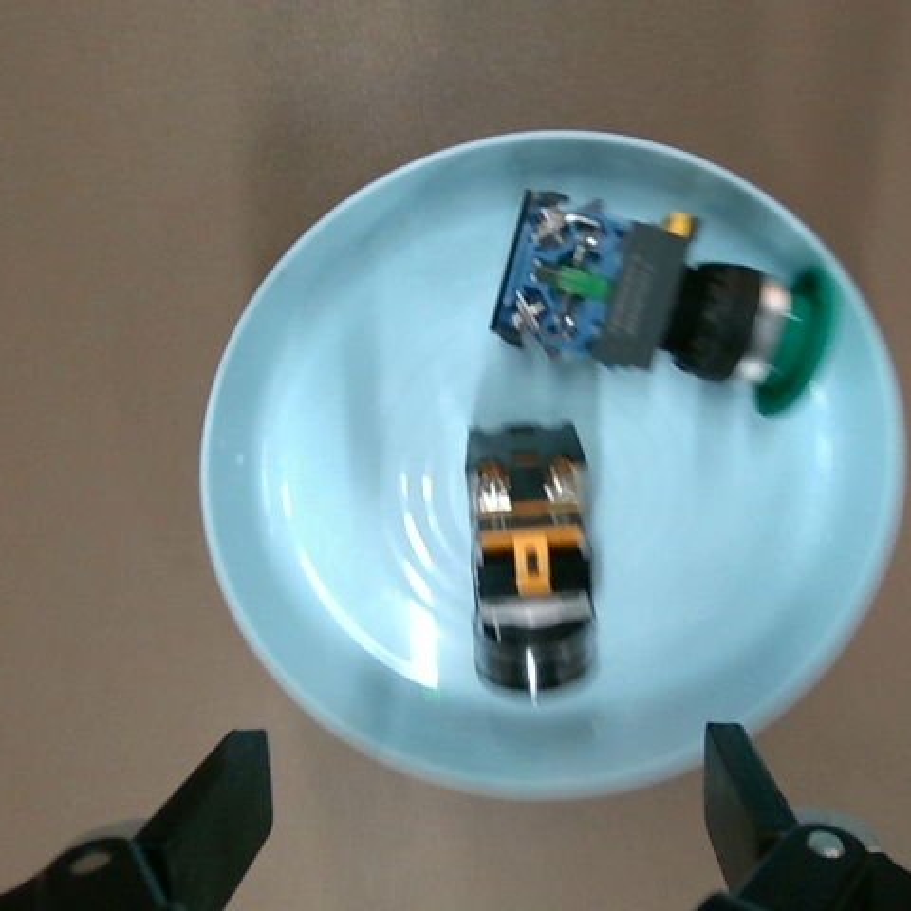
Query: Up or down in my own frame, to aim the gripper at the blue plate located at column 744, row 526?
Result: up
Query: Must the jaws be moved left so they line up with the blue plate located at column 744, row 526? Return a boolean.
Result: false
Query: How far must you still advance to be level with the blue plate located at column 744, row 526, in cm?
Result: 6.0 centimeters
